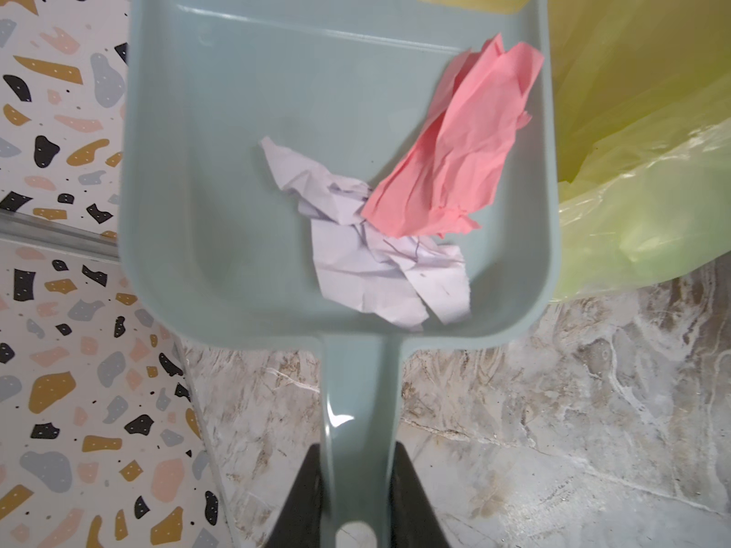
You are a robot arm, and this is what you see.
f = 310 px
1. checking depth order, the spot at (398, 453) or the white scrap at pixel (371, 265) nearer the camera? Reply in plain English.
Of the spot at (398, 453) and the white scrap at pixel (371, 265), the lower depth value goes to the spot at (398, 453).
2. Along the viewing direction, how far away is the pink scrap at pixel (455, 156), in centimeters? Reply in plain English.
The range from the camera to the pink scrap at pixel (455, 156) is 11.1 centimeters.
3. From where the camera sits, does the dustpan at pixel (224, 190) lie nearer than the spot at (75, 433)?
Yes
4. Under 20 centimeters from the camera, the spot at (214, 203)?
Yes
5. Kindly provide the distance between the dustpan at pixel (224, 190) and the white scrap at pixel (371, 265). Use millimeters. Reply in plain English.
In the real scene, the dustpan at pixel (224, 190) and the white scrap at pixel (371, 265) are separated by 56 millimeters, point to point.
